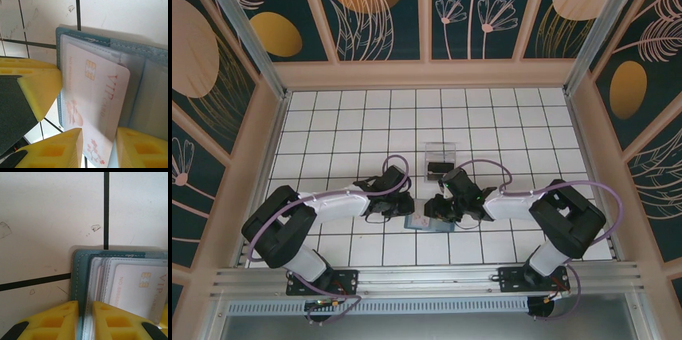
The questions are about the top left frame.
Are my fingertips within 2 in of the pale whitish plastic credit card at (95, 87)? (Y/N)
Y
